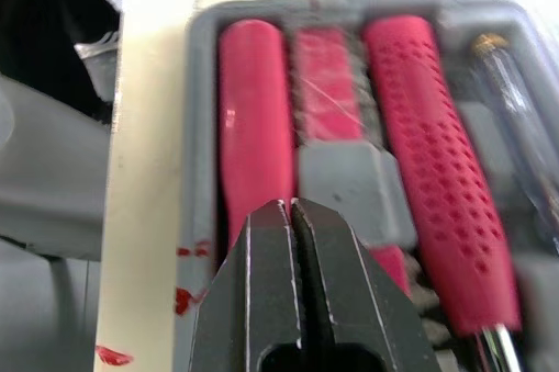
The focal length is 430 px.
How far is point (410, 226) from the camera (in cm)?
11.3
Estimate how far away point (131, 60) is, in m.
0.168
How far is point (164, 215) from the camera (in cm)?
13.4
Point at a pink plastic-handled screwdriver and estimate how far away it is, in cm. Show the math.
Position in the image: (464, 249)
Opposite edges: (419, 247), (501, 225)
Span in pixels = sqrt((501 - 419)^2 + (247 - 225)^2) = 85 px
True span ≈ 2.1 cm
Distance from the camera = focal length * true span / span in pixels = 430 * 2.1 / 85 = 10.6 cm
